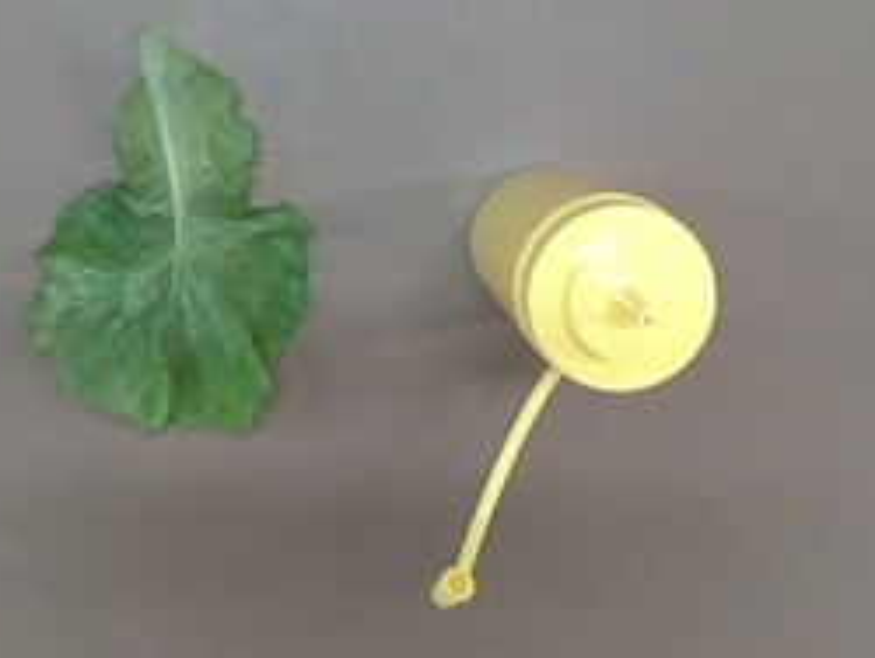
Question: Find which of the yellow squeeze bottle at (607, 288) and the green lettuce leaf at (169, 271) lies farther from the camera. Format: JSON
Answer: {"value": "green lettuce leaf"}

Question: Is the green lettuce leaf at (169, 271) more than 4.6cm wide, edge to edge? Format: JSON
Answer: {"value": true}

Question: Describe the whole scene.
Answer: A green, frilly leaf that looks like lettuce lies on the left of a plain grey-brown surface. To the right is a yellow squeeze bottle with a nozzle, seen mostly from above. Its small cap hangs off to the side on a thin strap.

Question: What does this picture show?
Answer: It shows a green lettuce-like leaf and a yellow squeeze bottle on a plain grey-brown surface.

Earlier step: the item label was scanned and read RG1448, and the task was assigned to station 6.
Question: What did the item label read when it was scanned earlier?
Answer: It read RG1448.

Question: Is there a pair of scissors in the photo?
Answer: No, there are no scissors in view.

